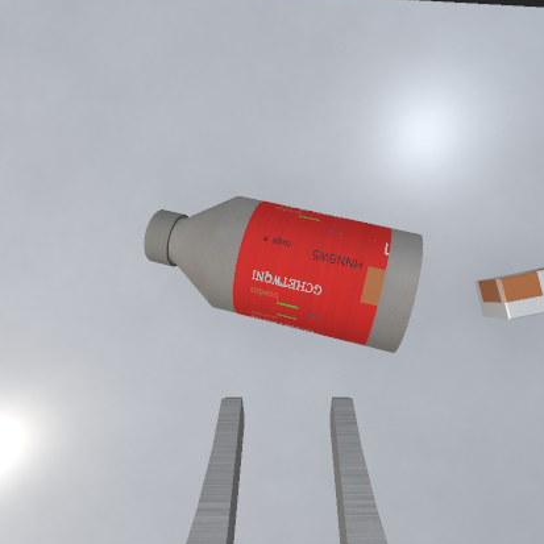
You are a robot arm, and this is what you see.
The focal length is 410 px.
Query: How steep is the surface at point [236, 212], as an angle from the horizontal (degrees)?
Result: 38
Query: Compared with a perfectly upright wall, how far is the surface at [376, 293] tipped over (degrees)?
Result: 82
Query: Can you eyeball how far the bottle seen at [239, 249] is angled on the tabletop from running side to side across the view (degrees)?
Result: 14
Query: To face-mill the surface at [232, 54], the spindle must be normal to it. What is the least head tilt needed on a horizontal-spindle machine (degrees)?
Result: 90
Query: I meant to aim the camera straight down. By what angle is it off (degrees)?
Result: 10
